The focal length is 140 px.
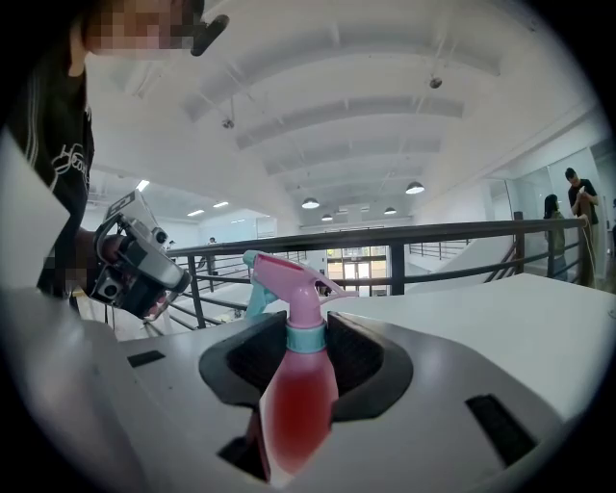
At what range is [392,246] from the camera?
26.14 inches

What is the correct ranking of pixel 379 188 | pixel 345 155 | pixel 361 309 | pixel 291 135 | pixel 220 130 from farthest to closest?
pixel 379 188
pixel 345 155
pixel 291 135
pixel 220 130
pixel 361 309

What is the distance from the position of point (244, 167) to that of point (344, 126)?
3.59 meters

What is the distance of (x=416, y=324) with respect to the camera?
13.98 inches

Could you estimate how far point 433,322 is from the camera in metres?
0.34

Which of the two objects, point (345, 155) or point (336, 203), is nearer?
point (345, 155)

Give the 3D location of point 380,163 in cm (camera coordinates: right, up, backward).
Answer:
(288.7, 325.5, -505.2)

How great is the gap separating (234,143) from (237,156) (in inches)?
18.10

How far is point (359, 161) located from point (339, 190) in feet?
6.98

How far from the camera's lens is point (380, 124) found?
3253 mm

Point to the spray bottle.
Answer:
(300, 386)

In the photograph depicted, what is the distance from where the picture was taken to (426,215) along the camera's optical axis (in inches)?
229.44

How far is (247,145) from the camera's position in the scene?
3.91m

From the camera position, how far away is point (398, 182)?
6.17m

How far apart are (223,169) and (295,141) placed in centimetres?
249.4

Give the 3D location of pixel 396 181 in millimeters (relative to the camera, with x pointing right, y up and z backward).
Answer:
(4236, 3045, -6121)

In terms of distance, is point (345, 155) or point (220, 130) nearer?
point (220, 130)

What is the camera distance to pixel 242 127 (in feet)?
10.37
